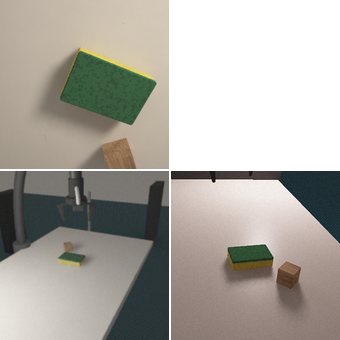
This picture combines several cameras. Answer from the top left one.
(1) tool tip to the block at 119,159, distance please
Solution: 228 millimetres
